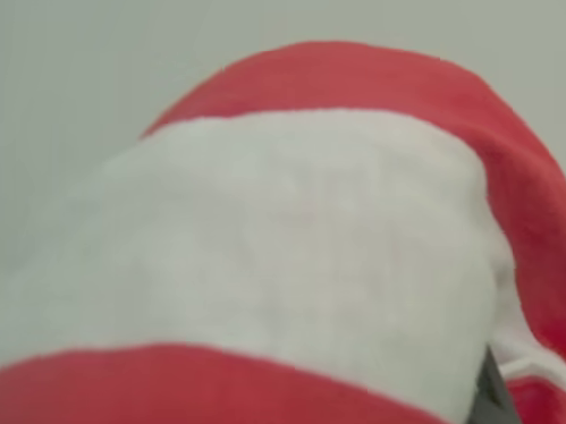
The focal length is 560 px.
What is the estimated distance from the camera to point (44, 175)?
342 millimetres

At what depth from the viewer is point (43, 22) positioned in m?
0.324

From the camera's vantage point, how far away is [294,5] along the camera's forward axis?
33.6cm

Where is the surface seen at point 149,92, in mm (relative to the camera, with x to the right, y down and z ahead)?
(-70, -64, 339)

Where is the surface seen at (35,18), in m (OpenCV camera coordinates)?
(-0.118, -0.094, 0.323)

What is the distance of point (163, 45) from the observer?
333mm

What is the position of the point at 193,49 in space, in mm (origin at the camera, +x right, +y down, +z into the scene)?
(-46, -88, 336)

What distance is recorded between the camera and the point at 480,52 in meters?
0.356

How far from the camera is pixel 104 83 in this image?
33.4 centimetres

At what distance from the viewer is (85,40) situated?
0.328 metres

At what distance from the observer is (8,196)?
0.342 meters

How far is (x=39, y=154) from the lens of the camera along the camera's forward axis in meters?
0.339
